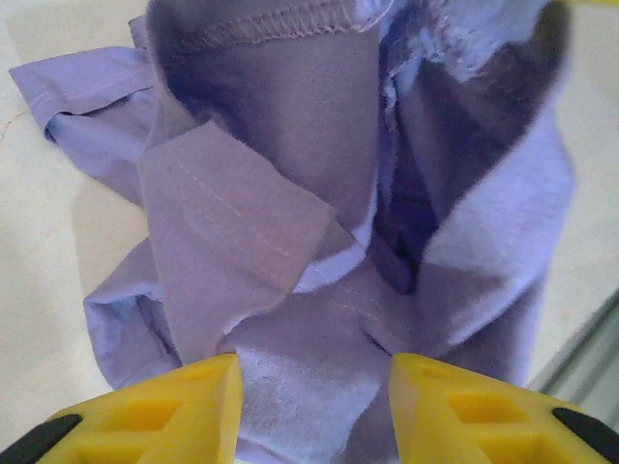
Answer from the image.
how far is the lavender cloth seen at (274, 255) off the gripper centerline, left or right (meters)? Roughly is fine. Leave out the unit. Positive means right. -0.01
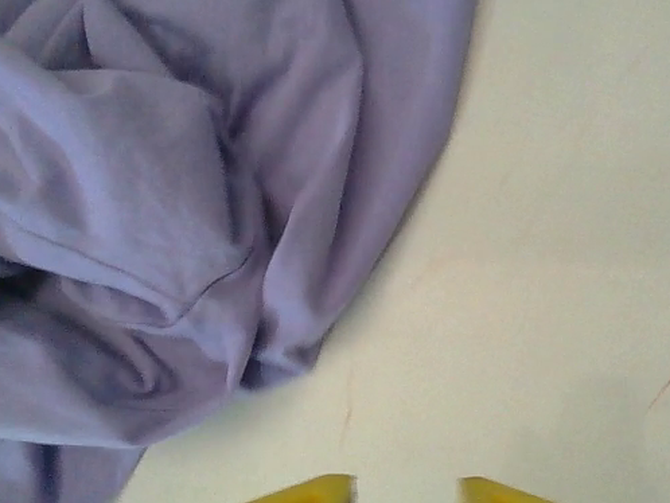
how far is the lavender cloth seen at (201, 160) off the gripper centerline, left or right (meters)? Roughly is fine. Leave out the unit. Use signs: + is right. -0.08
